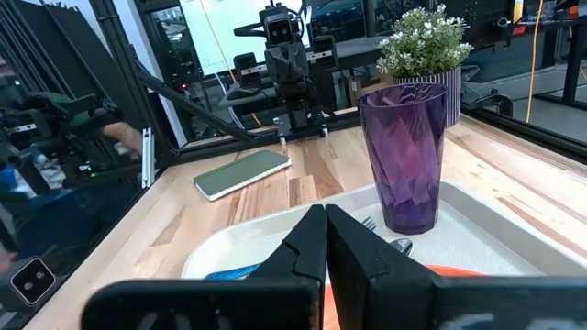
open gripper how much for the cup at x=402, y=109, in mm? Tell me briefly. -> The breadth of the cup at x=402, y=109 is about 75mm.
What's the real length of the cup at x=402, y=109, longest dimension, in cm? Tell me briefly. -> Measured along its longest side, the cup at x=402, y=109 is about 17.2cm.
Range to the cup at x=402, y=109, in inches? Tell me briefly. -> In this image, the depth of the cup at x=402, y=109 is roughly 11.0in.
